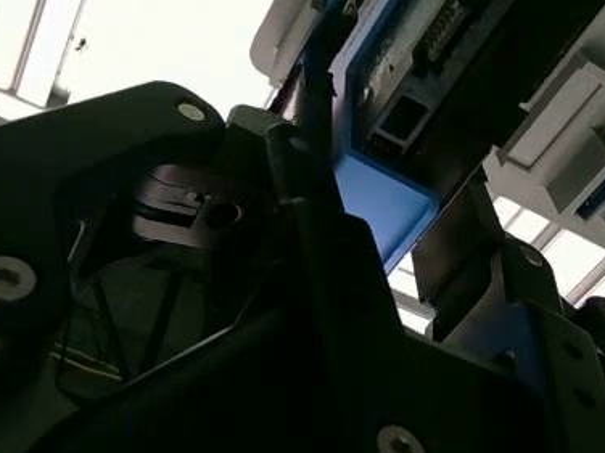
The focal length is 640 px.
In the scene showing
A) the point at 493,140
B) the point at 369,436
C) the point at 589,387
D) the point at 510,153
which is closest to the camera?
the point at 369,436

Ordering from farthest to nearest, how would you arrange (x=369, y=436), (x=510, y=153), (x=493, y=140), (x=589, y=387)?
(x=510, y=153) > (x=493, y=140) > (x=589, y=387) > (x=369, y=436)

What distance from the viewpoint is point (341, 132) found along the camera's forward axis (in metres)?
0.118

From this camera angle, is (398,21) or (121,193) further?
(398,21)

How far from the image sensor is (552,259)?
1.071 feet

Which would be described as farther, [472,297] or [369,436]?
[472,297]

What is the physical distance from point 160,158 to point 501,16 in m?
0.059

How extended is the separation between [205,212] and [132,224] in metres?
0.012

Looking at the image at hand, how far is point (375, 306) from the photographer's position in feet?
0.268

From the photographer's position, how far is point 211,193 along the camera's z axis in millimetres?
106

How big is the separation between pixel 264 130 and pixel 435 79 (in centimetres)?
3.3

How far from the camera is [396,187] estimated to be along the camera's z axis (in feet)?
0.377

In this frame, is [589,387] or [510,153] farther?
[510,153]

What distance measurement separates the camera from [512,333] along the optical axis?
9.9 centimetres

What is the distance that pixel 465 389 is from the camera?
3.35 inches

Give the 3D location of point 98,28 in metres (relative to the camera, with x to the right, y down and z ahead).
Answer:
(-0.085, -0.084, 0.267)

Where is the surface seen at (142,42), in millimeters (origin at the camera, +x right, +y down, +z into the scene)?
(-68, -78, 269)

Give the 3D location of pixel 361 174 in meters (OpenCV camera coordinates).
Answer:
(0.011, -0.010, 0.114)

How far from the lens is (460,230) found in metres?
0.132

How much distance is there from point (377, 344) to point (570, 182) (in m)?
0.228

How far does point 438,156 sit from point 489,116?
0.038ft

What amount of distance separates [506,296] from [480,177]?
0.142 ft

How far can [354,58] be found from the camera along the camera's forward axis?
131mm
